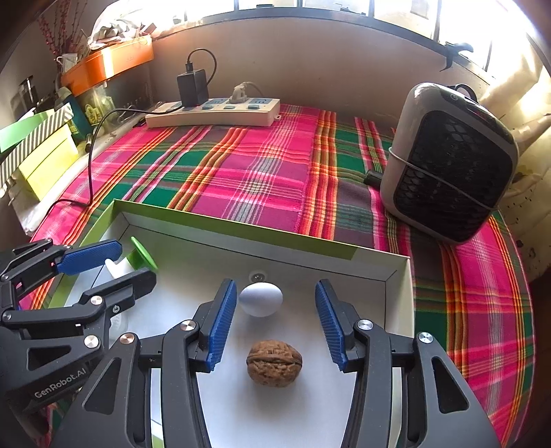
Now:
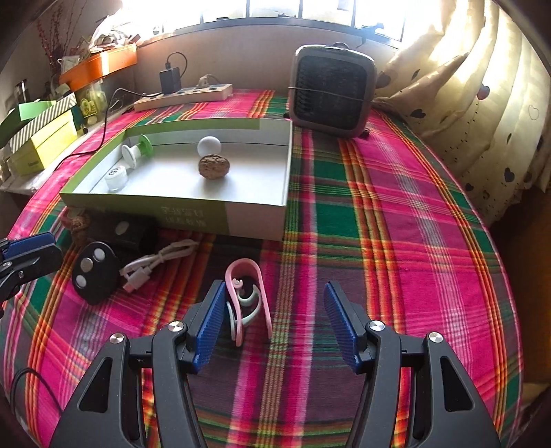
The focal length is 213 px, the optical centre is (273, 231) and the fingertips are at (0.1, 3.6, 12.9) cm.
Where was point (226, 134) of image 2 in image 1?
[288, 252]
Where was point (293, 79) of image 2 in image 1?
[406, 145]
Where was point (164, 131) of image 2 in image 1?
[174, 222]
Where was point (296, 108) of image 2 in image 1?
[398, 193]
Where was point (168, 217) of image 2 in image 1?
out of view
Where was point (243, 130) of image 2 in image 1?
[321, 256]
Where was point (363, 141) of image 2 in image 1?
[462, 246]
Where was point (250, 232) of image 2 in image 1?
out of view
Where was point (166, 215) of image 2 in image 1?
out of view
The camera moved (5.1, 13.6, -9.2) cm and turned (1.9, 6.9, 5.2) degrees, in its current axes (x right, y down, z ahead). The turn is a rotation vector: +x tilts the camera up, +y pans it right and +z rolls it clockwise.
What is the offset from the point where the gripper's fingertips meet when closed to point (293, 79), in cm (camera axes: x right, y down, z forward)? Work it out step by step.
In image 1: (406, 145)
Lens distortion: too large to triangulate
Estimated depth ≈ 23.3 cm
Right of the camera ≈ 2.7 cm
Down from the camera ≈ -20.5 cm
Offset = (right, down, depth) - fingertips = (2.7, -20.5, 23.3) - (0.1, 3.6, 12.9) = (2.6, -24.1, 10.4) cm
If I closed now, would that point be between the fingertips? no
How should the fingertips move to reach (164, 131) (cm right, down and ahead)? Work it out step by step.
In image 1: (174, 222)
Lens distortion: too large to triangulate
Estimated depth ≈ 23.0 cm
Right of the camera ≈ -14.4 cm
Down from the camera ≈ -13.2 cm
Offset = (right, down, depth) - fingertips = (-14.4, -13.2, 23.0) - (0.1, 3.6, 12.9) = (-14.5, -16.8, 10.1) cm
If I closed now, would that point be between the fingertips? no
